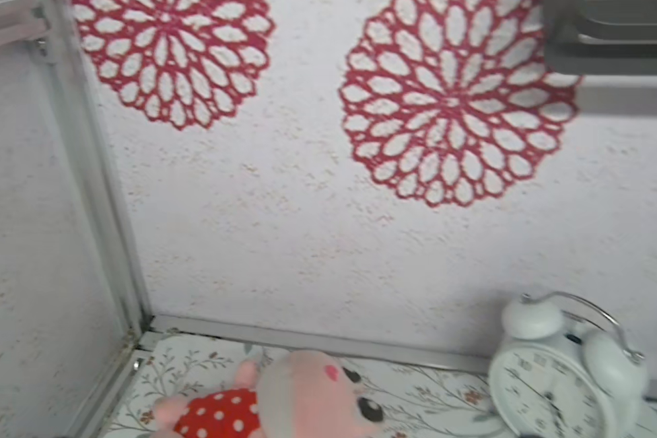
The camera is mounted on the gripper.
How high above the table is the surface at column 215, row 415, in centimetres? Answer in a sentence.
Its height is 6.5 cm.
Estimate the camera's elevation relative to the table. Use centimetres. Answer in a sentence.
The camera is at 41.6 cm.
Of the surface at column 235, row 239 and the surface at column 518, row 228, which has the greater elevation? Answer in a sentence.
The surface at column 518, row 228 is higher.
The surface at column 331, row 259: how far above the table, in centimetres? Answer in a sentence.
It's 9.4 cm up.
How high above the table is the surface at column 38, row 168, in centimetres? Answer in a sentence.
It's 22.3 cm up.
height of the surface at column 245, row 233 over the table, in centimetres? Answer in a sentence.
Its height is 11.9 cm.
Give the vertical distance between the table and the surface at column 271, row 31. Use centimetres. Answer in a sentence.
Its height is 33.3 cm.
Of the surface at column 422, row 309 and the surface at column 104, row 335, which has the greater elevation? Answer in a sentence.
It's the surface at column 422, row 309.
